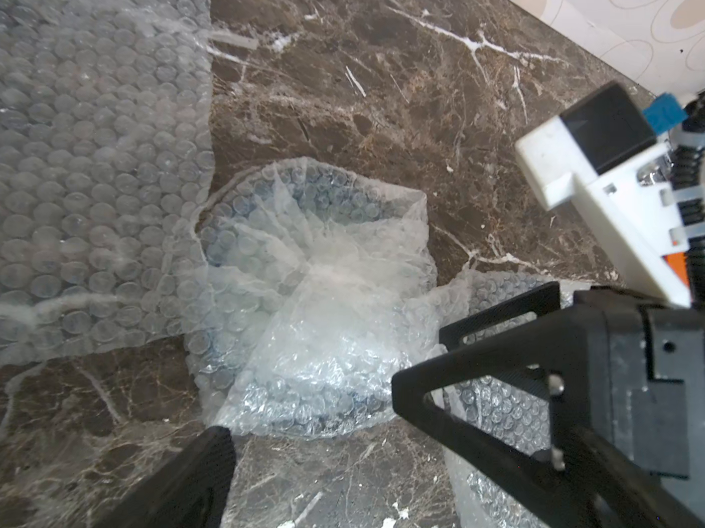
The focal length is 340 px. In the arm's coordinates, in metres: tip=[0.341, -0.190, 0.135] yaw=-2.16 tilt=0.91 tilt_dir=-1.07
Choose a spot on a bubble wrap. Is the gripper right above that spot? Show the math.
Bubble wrap: pixel (67, 158)
Spot straight below the gripper: (303, 411)
Gap right in the image ≈ -0.123 m
Gap up in the image ≈ 0.115 m
Image right, in the arm's axes = (cos(yaw), sin(yaw)) = (cos(-2.16), sin(-2.16)) = (-0.556, -0.831)
Image up, in the arm's axes = (-sin(yaw), cos(yaw)) = (0.831, -0.556)
Move = gap right × image right + gap up × image up = -0.123 × (-0.556, -0.831) + 0.115 × (0.831, -0.556) = (0.164, 0.038) m
Goal = tip + move = (0.341, -0.190) + (0.164, 0.038) = (0.505, -0.152) m
Distance to move = √(0.164² + 0.038²) = 0.168 m
Lined up (within 0.02 m)? 0.168 ≥ 0.02, so no
